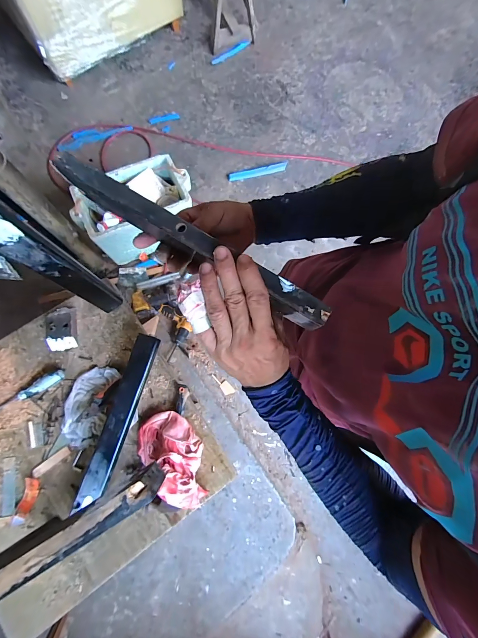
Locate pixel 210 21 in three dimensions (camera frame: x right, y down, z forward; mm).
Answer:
(-170, -1755, 1669)

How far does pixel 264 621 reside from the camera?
1.055 meters

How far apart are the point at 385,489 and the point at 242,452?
888 millimetres

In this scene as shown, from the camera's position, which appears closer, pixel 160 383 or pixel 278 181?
pixel 160 383

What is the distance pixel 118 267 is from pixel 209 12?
65.55 inches

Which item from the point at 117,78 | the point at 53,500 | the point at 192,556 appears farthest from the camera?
the point at 117,78

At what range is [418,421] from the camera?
213 mm

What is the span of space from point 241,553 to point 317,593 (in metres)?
0.429

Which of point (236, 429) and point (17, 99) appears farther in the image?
point (17, 99)

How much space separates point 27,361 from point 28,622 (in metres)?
0.518

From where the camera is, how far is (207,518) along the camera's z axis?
1.069 meters

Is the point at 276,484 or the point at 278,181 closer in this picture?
the point at 276,484

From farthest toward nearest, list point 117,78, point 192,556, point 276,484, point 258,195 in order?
point 117,78 → point 258,195 → point 276,484 → point 192,556

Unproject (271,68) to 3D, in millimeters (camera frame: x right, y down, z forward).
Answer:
(181, -1405, 1586)

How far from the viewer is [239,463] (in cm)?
113.0

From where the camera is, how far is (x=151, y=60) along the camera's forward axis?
1.581m

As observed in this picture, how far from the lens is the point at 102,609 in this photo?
100.1 centimetres

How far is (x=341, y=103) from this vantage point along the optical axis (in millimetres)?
1548

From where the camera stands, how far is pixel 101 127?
1476mm

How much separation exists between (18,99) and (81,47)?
455 mm

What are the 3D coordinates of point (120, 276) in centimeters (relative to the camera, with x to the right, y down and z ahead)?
(-53.6, -19.1, 127.9)

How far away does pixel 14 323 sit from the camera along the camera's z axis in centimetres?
132.3

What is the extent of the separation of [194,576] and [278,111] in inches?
84.94
